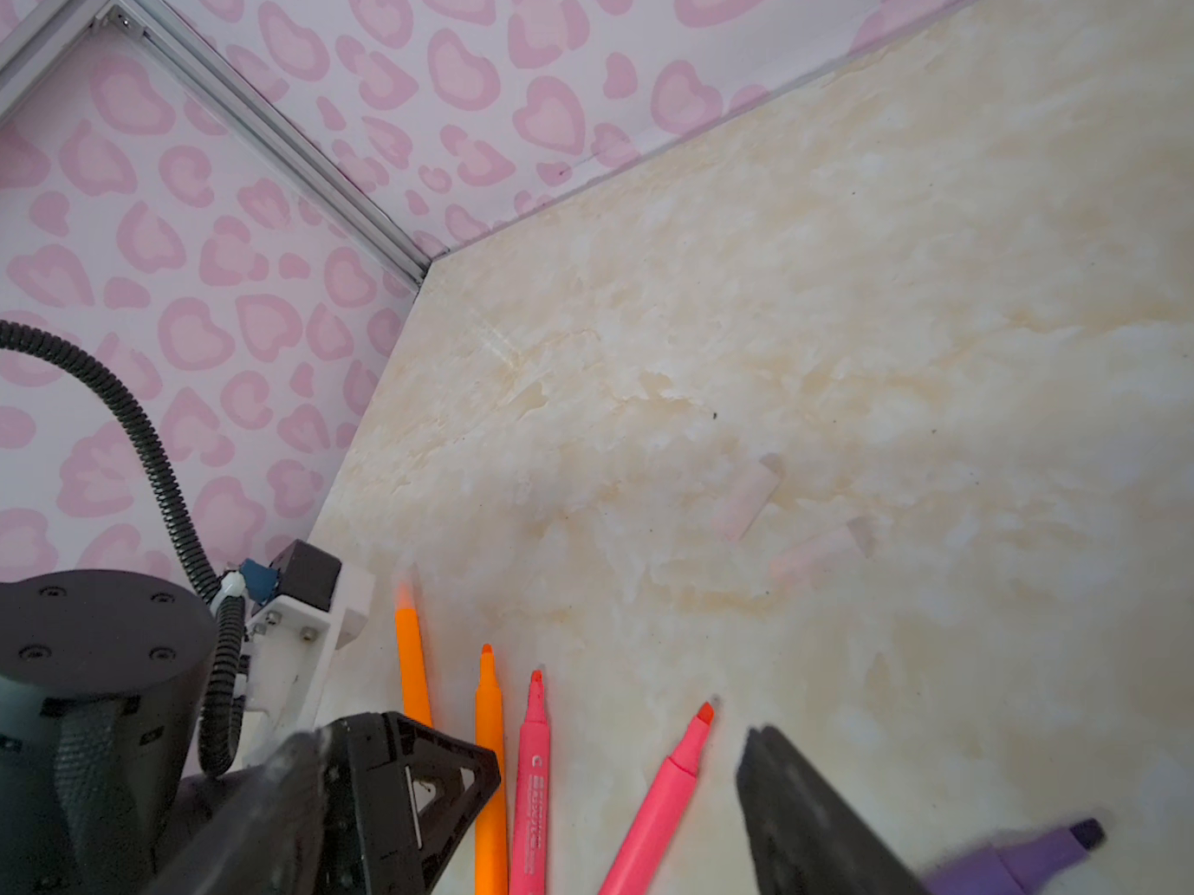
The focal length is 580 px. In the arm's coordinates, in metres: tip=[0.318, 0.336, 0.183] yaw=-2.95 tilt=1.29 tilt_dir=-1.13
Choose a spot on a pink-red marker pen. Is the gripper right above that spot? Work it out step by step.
Pink-red marker pen: at (650, 834)
Going straight down, the gripper lands at: (867, 875)
Offset right in the picture: about -0.073 m
Offset up in the picture: about 0.017 m
Picture right, in the arm's axes = (cos(yaw), sin(yaw)) = (cos(-2.95), sin(-2.95)) = (-0.982, -0.190)
Picture up, in the arm's axes = (-sin(yaw), cos(yaw)) = (0.190, -0.982)
Move = offset right * picture right + offset up * picture up = -0.073 * (-0.982, -0.190) + 0.017 * (0.190, -0.982) = (0.075, -0.003) m
Goal = tip + move = (0.318, 0.336) + (0.075, -0.003) = (0.393, 0.333) m
Distance to move = sqrt(0.075^2 + (-0.003)^2) = 0.075 m
Lined up (within 0.02 m)? 0.075 >= 0.02, so no
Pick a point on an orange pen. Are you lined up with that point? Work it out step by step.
Orange pen: at (489, 697)
Going straight down, the gripper lands at: (867, 875)
Offset right in the picture: about -0.166 m
Offset up in the picture: about 0.089 m
Picture right, in the arm's axes = (cos(yaw), sin(yaw)) = (cos(-2.95), sin(-2.95)) = (-0.982, -0.190)
Picture up, in the arm's axes = (-sin(yaw), cos(yaw)) = (0.190, -0.982)
Move = offset right * picture right + offset up * picture up = -0.166 * (-0.982, -0.190) + 0.089 * (0.190, -0.982) = (0.180, -0.056) m
Goal = tip + move = (0.318, 0.336) + (0.180, -0.056) = (0.498, 0.280) m
Distance to move = sqrt(0.180^2 + (-0.056)^2) = 0.189 m
Lined up (within 0.02 m)? 0.189 >= 0.02, so no
